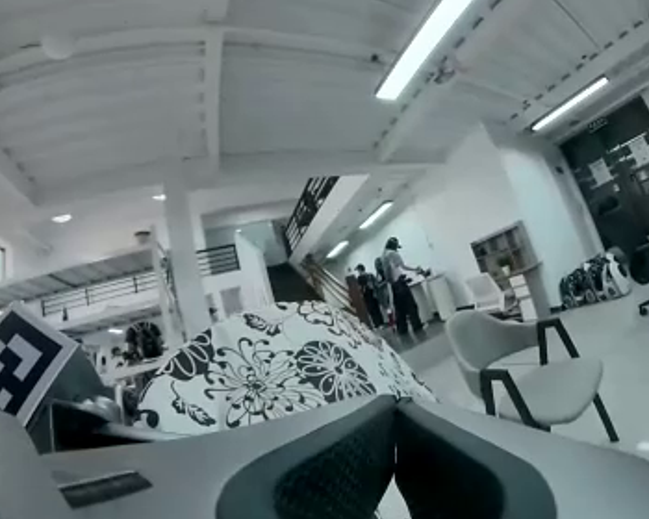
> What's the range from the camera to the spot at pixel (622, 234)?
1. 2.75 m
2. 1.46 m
2.
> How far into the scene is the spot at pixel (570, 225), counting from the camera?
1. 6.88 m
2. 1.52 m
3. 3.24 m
3.
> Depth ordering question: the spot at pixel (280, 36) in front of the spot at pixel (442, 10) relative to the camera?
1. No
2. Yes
1.
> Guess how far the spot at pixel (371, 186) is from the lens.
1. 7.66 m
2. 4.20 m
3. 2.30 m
2.
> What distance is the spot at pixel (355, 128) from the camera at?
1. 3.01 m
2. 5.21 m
1.
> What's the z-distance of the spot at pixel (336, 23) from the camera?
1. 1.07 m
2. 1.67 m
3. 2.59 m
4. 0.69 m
2.
